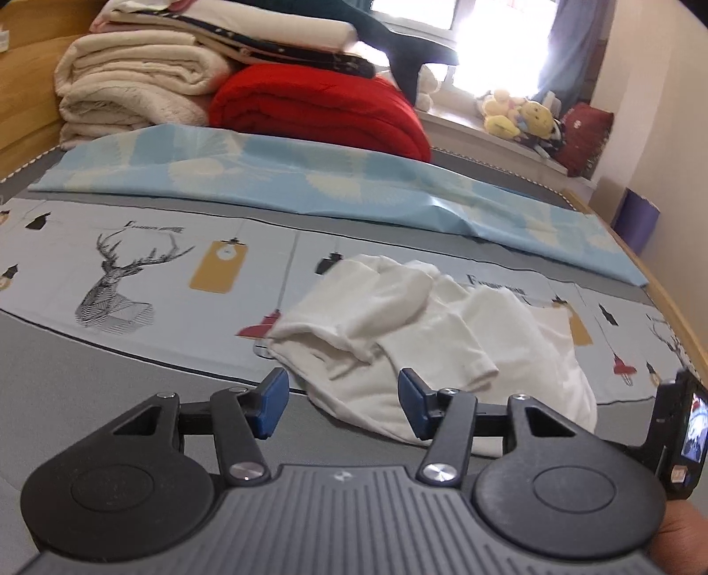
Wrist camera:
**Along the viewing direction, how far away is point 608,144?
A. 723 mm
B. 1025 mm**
B. 1025 mm

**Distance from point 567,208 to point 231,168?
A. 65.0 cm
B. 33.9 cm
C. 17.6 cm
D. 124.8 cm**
D. 124.8 cm

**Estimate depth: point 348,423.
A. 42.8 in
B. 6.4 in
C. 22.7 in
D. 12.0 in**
D. 12.0 in

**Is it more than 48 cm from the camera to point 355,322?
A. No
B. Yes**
A. No

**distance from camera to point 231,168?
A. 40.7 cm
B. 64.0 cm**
B. 64.0 cm

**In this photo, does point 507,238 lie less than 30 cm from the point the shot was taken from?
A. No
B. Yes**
A. No

